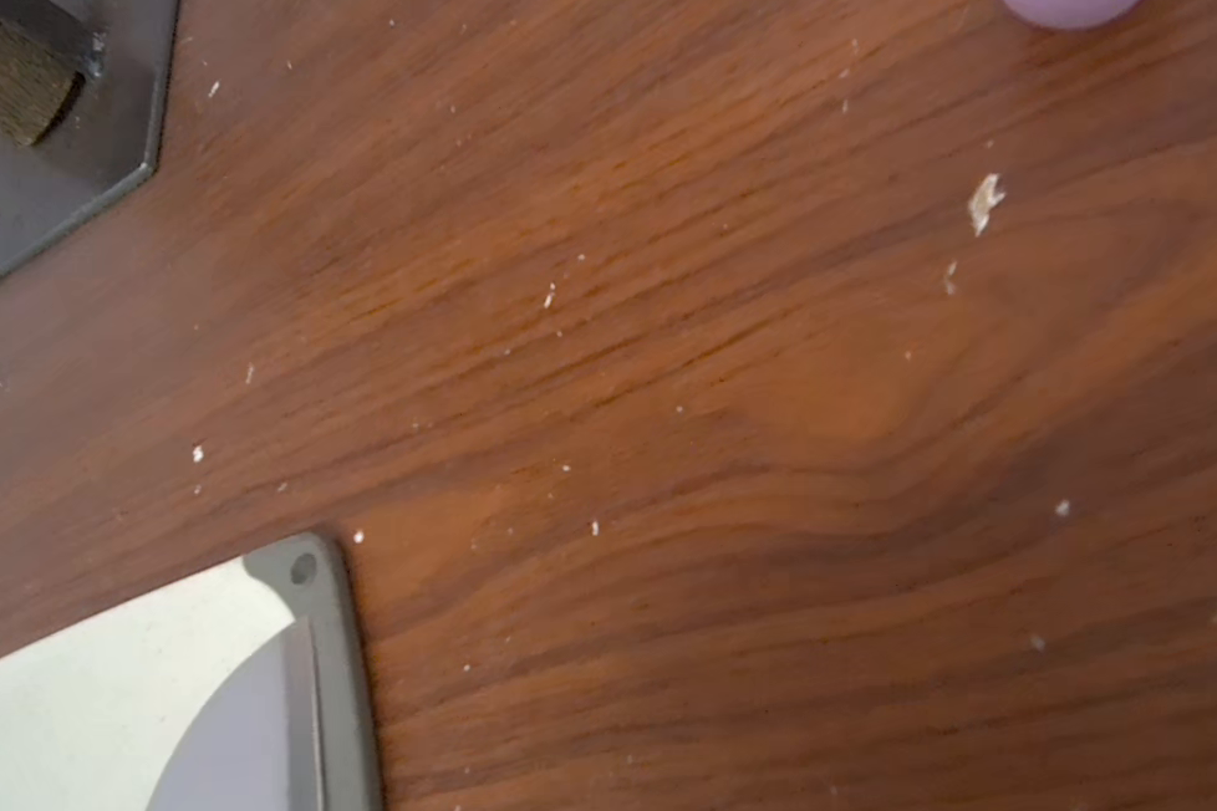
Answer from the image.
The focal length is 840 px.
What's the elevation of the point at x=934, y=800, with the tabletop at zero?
~0.0 centimeters
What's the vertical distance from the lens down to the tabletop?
~14.3 centimeters
